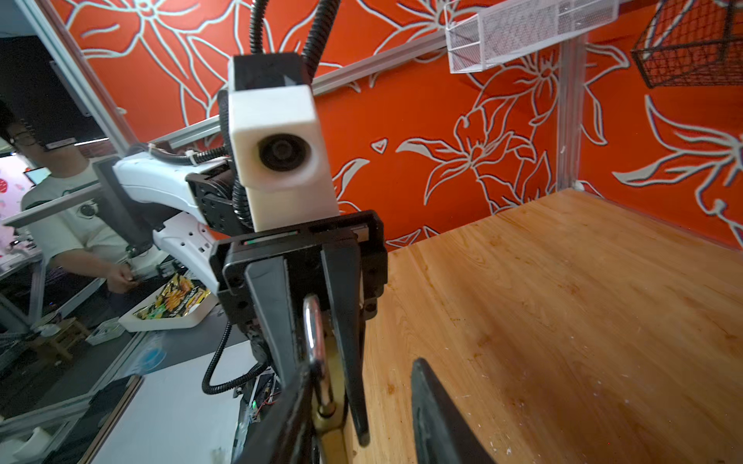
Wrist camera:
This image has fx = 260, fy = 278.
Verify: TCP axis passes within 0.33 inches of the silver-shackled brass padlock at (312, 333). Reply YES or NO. NO
